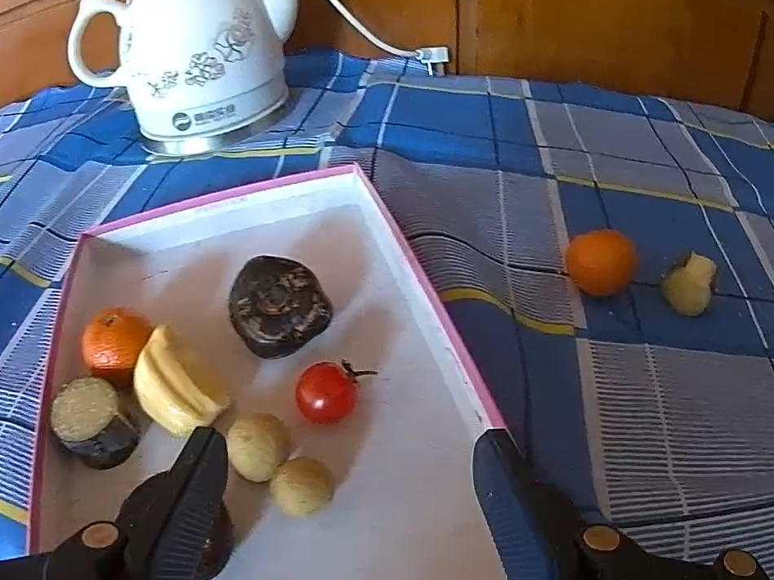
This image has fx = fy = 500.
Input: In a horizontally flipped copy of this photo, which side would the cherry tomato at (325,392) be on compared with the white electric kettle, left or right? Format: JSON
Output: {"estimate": "left"}
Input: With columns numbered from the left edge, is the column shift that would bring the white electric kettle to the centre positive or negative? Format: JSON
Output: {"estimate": "positive"}
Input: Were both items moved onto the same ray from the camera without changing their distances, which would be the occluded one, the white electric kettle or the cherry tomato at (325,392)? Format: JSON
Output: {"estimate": "the white electric kettle"}
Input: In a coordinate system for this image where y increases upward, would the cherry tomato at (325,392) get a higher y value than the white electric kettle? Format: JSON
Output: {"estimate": "no"}
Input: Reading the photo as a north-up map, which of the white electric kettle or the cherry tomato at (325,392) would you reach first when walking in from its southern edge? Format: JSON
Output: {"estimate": "the cherry tomato"}
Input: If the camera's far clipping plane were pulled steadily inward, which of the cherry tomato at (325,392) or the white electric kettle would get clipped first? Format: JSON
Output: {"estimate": "the white electric kettle"}
